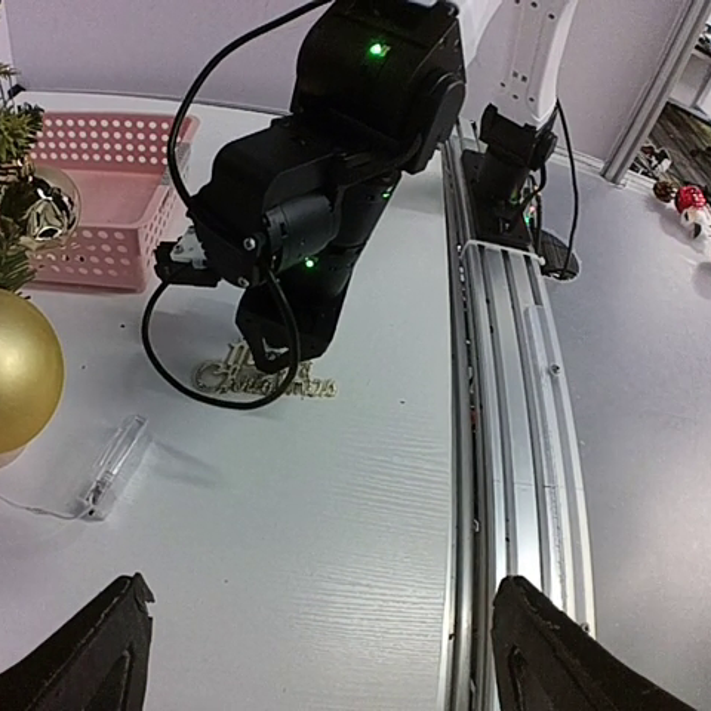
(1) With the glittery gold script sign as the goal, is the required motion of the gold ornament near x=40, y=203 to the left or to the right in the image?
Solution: right
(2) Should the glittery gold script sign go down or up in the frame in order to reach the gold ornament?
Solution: up
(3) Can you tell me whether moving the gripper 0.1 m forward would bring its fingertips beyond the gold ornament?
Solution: no
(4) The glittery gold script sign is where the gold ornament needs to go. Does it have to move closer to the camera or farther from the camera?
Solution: farther
